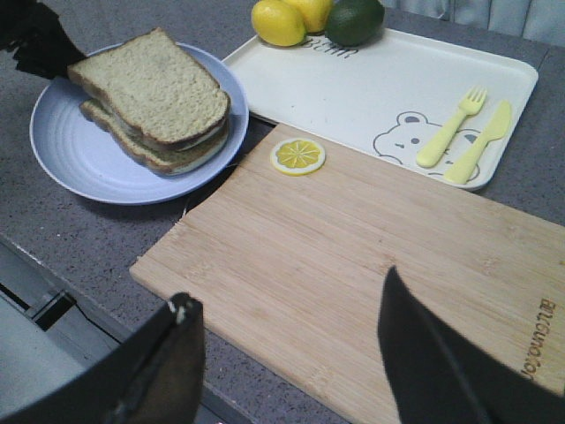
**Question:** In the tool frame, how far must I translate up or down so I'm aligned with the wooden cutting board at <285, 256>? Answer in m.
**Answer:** You'd move 0.107 m down.

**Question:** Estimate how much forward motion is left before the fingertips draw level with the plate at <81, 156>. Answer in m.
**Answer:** About 0.371 m.

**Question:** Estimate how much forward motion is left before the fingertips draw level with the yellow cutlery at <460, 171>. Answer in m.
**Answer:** About 0.335 m.

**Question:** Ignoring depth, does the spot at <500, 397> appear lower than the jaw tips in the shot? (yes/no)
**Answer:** Yes.

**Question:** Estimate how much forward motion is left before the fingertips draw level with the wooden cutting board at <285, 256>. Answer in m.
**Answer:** About 0.240 m.

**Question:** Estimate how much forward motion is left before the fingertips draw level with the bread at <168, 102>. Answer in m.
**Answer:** About 0.356 m.

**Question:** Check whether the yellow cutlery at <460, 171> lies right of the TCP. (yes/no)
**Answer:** yes

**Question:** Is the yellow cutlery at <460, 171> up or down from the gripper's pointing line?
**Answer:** It's down.

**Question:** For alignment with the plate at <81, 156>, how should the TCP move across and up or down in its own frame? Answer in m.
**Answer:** The gripper should go 0.225 m to the left and 0.052 m down.

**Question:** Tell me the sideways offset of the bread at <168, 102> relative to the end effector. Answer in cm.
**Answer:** Best guess: 12.0 cm to the left.

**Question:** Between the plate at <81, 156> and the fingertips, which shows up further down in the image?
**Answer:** The fingertips are further down in the image.

